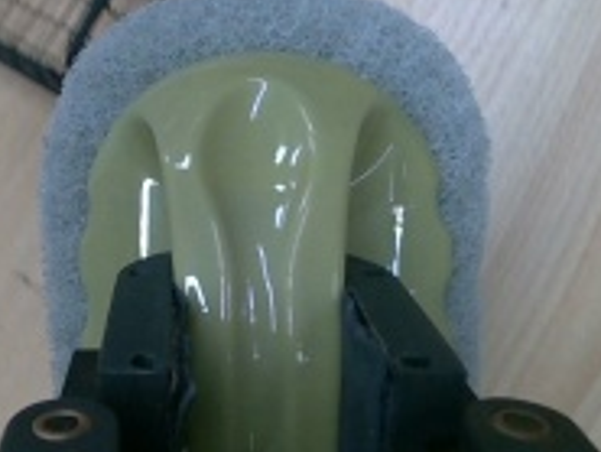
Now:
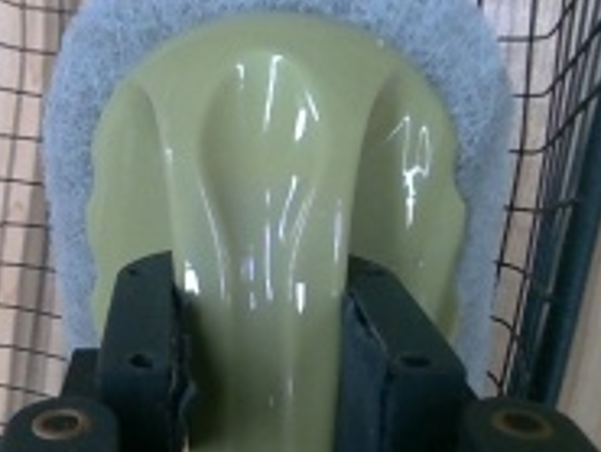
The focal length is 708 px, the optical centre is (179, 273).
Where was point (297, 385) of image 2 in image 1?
moved
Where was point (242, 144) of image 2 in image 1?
moved
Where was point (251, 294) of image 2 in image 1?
moved
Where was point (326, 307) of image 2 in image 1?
moved
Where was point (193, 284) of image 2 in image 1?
moved
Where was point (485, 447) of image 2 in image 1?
on the gripper
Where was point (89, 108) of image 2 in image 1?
moved
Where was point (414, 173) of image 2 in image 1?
moved
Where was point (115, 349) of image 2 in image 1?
on the gripper
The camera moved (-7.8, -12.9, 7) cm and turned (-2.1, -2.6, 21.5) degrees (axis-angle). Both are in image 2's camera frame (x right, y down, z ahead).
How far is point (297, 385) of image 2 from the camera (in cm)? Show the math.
In image 1: it moved, so can't triangulate
Estimated depth ≈ 9.1 cm
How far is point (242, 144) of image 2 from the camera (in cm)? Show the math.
In image 1: it moved, so can't triangulate
Estimated depth ≈ 9.1 cm
